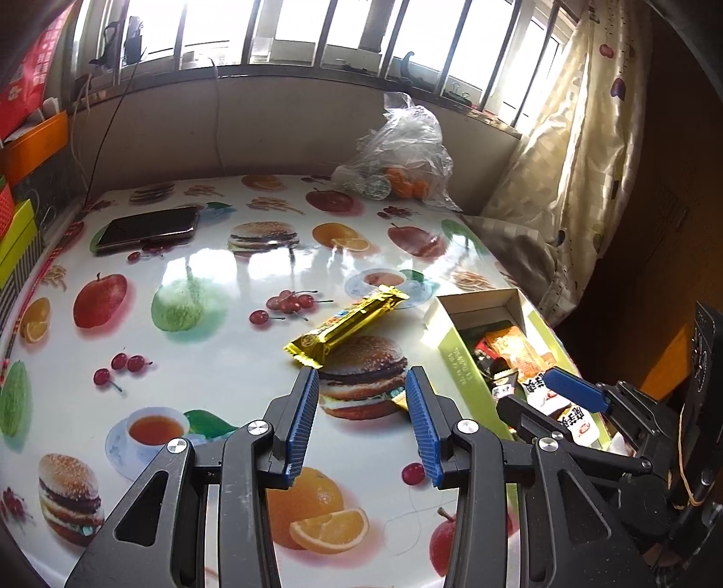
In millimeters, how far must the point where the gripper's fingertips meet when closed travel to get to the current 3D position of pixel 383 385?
116

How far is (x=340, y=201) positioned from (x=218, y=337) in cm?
31.7

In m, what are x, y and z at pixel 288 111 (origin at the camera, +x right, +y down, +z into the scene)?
(-0.136, -0.372, 0.433)

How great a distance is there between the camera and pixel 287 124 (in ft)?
1.479

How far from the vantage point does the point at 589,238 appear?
0.516 metres

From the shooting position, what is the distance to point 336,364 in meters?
0.244

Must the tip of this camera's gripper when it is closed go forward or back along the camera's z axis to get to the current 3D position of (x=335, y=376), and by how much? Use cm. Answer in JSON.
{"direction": "forward", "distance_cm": 10.4}

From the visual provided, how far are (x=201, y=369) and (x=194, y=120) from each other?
0.472m

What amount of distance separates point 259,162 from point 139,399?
0.485 m

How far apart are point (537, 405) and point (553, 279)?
0.538 m

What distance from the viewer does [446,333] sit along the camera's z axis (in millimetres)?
261

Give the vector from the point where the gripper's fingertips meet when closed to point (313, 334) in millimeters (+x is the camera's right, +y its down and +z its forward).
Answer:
(-39, -8, 106)

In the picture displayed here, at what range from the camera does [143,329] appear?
8.32 inches

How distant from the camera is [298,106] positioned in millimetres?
432

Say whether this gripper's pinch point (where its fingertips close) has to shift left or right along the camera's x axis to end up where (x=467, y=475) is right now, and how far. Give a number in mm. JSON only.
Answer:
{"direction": "right", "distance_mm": 31}

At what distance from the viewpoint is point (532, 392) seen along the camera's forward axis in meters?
0.233

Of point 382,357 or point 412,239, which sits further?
point 412,239

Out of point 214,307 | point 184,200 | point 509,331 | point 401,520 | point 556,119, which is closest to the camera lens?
point 401,520

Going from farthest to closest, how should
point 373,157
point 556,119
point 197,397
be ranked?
point 556,119 → point 373,157 → point 197,397

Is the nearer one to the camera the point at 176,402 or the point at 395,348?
the point at 176,402

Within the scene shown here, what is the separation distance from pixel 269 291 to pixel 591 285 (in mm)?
885

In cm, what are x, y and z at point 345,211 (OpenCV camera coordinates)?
(-2.3, -15.0, 43.3)

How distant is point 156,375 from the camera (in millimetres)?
188

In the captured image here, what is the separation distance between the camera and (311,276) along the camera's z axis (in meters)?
0.312

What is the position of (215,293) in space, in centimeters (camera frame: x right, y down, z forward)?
(-15.0, -1.1, 26.3)

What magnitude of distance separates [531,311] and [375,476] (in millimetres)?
274

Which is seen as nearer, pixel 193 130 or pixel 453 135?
pixel 193 130
